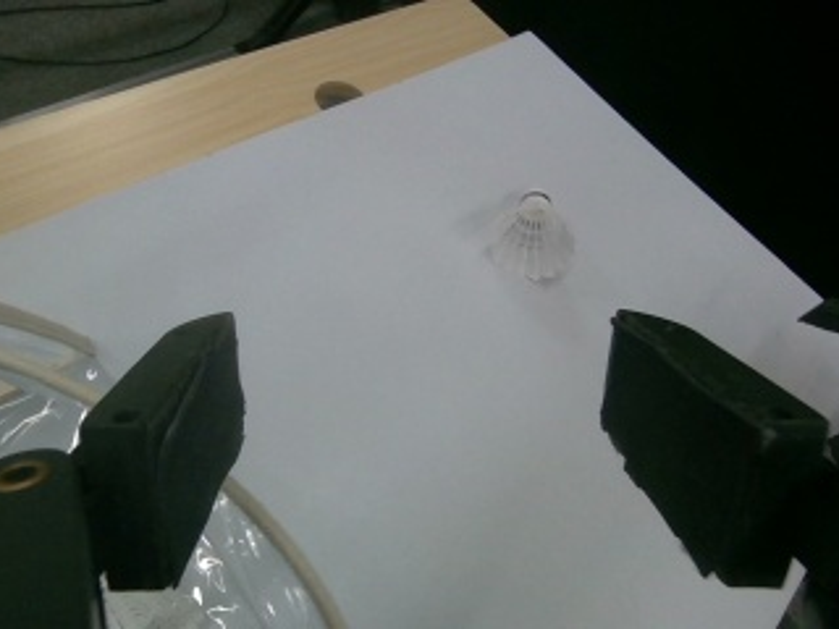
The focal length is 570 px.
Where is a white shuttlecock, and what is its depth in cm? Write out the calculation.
Pixel: (536, 245)
Opposite edges: (501, 218), (571, 253)
Size in the image = sqrt((571 - 501)**2 + (253 - 218)**2) = 78 px
True size ~ 6.3 cm
Distance from the camera = focal length * true size / size in the image = 570 * 6.3 / 78 = 46.0 cm
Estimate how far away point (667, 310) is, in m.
0.476
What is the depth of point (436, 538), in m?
0.340
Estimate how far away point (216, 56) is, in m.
1.418
